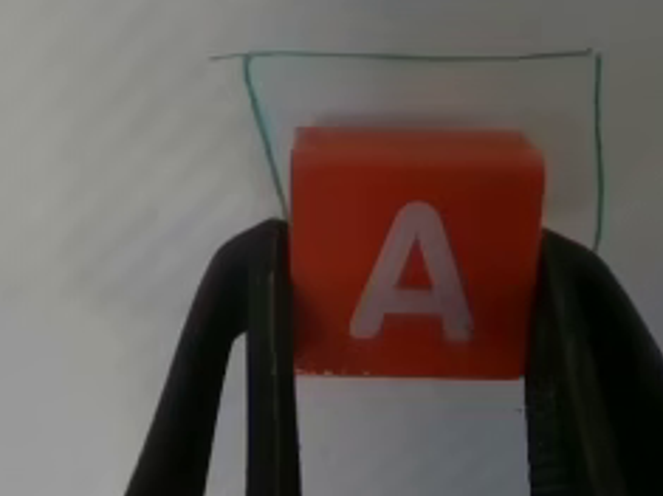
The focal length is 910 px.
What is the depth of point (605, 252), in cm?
13.3
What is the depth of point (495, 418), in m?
0.14
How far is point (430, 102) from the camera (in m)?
0.13
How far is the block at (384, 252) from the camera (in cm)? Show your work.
Actual span ≈ 3.0 cm
Opposite edges: (292, 252), (537, 252)
Span in pixels = 537 − 292 = 245 px
Depth = focal length × actual span / span in pixels = 910 × 3.0 / 245 = 11.1 cm
